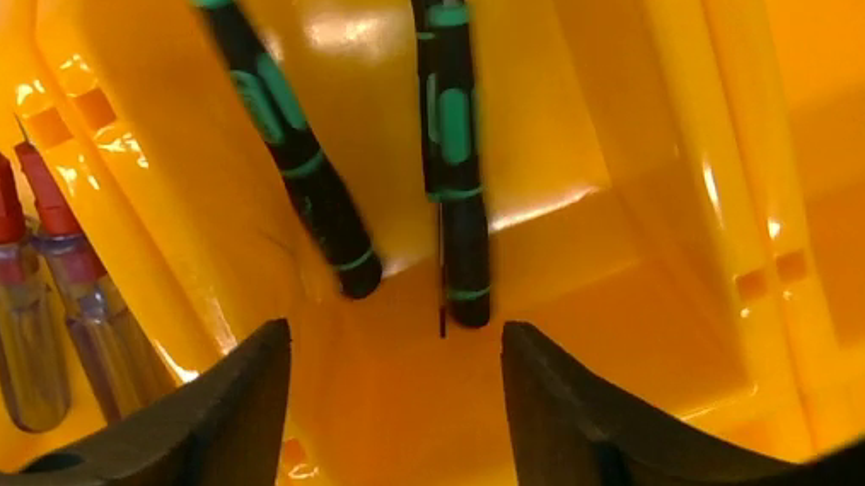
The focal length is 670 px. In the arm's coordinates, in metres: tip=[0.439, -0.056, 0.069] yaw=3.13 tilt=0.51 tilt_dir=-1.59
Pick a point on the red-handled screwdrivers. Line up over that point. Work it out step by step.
Red-handled screwdrivers: at (19, 316)
Going straight down, the gripper lands at: (394, 232)
Gap right in the picture ~ -0.111 m
Gap up in the picture ~ -0.015 m
Picture right, in the arm's axes = (cos(yaw), sin(yaw)) = (cos(3.13), sin(3.13)) = (-1.000, 0.012)
Picture up, in the arm's axes = (-sin(yaw), cos(yaw)) = (-0.012, -1.000)
Move = gap right * picture right + gap up * picture up = -0.111 * (-1.000, 0.012) + (-0.015) * (-0.012, -1.000) = (0.111, 0.014) m
Goal = tip + move = (0.439, -0.056) + (0.111, 0.014) = (0.550, -0.042) m
Length of the move = sqrt(0.111**2 + 0.014**2) = 0.112 m
Lined up before moving (within 0.02 m)? 0.112 >= 0.02, so no
